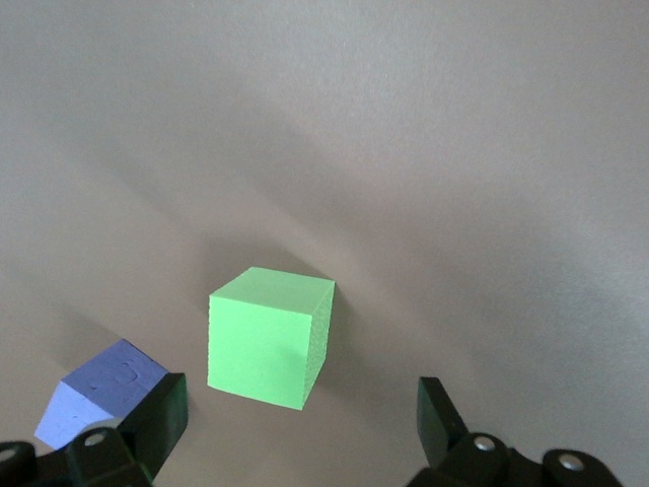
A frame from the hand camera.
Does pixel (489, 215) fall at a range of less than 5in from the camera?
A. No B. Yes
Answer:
A.
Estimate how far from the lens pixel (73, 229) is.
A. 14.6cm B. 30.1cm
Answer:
B.
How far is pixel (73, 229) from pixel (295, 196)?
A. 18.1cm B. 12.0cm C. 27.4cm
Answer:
A.
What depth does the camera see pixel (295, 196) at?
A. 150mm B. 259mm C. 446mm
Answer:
B.
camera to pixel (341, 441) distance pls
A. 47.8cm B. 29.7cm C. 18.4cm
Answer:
B.
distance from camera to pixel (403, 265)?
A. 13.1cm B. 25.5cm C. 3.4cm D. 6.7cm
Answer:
B.
